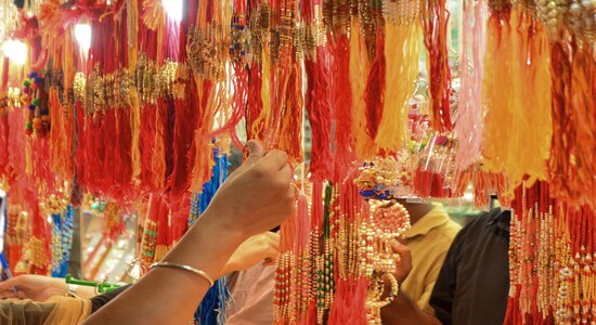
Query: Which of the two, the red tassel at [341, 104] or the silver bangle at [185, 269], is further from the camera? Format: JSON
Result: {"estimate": "red tassel"}
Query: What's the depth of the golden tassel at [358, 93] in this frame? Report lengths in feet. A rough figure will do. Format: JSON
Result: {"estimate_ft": 4}
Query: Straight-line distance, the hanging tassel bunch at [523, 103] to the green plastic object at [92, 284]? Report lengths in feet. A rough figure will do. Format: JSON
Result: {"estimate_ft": 3}
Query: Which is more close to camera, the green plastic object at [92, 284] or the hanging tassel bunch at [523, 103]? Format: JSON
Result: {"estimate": "hanging tassel bunch"}
